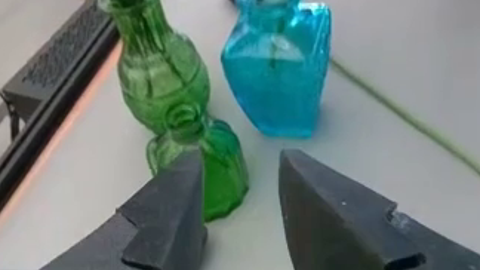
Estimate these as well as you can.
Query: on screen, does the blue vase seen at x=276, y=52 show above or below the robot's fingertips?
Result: above
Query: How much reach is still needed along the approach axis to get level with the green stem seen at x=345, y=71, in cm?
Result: ~31 cm
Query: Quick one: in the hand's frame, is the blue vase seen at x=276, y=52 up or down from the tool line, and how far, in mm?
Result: down 28 mm
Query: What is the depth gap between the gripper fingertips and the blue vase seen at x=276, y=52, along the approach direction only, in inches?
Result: ~9 in
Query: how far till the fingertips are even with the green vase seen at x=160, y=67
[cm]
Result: ~26 cm
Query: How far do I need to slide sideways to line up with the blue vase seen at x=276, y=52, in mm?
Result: right 43 mm
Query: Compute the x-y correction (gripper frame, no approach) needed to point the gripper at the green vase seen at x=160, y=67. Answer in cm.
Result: left 4 cm and down 5 cm
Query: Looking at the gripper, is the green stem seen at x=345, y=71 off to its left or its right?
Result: right
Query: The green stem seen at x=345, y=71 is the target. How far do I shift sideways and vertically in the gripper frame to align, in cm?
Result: right 12 cm and down 7 cm
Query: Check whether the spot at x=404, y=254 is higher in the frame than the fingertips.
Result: no
